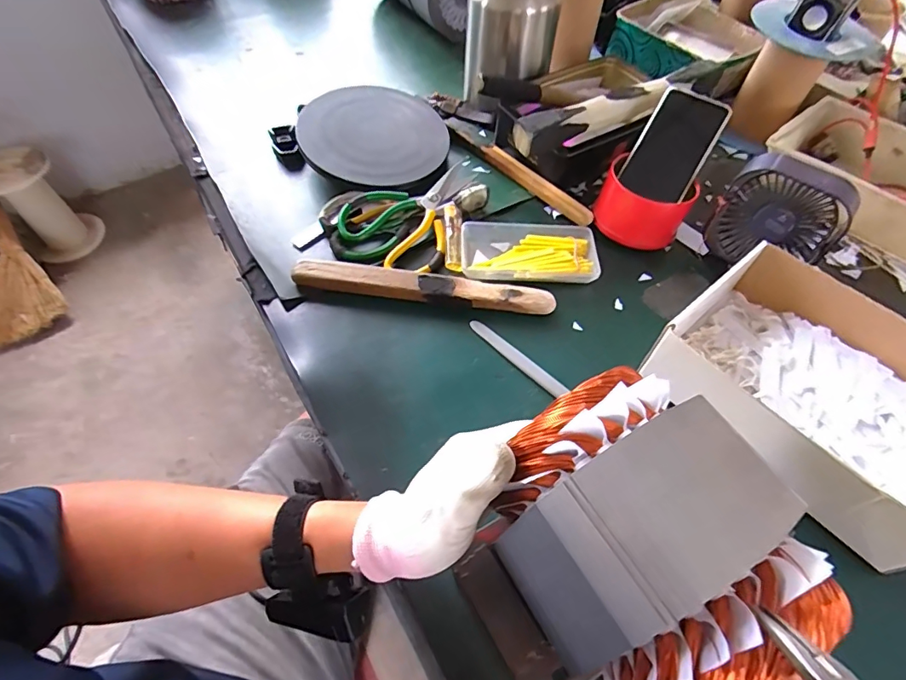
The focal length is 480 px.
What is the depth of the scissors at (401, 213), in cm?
58.6
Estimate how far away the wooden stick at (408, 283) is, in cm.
51.1
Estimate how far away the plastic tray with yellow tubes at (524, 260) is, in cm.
55.5
